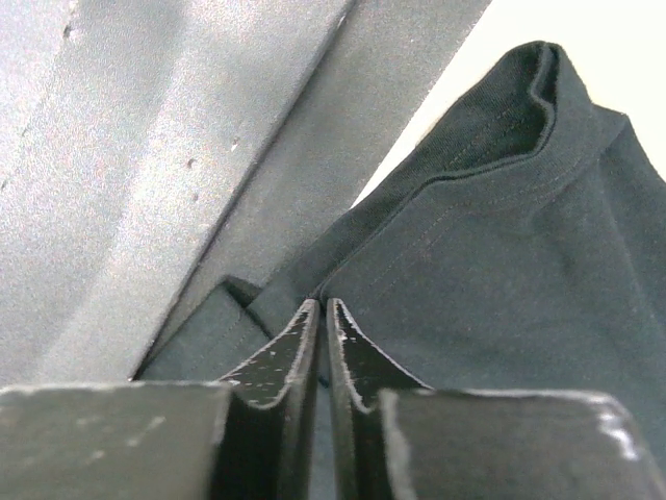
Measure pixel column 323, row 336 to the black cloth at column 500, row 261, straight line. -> Approx. 7.6 centimetres.
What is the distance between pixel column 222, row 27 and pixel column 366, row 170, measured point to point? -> Approx. 6.2 centimetres.
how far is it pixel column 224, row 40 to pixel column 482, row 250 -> Approx. 11.4 centimetres.
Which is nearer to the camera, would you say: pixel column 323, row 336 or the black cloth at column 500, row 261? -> Pixel column 323, row 336.
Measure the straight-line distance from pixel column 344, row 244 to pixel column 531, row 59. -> Approx. 8.7 centimetres.
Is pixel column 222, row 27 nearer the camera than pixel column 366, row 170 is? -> Yes.
